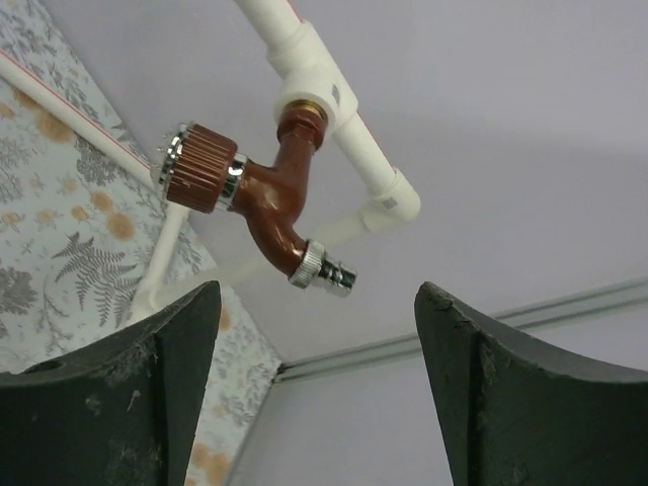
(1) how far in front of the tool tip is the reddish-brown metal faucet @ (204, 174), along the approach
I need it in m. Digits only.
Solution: 0.048
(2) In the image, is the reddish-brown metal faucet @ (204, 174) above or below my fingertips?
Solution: above
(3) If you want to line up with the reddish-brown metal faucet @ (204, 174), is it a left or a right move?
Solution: left
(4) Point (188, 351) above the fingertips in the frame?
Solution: no
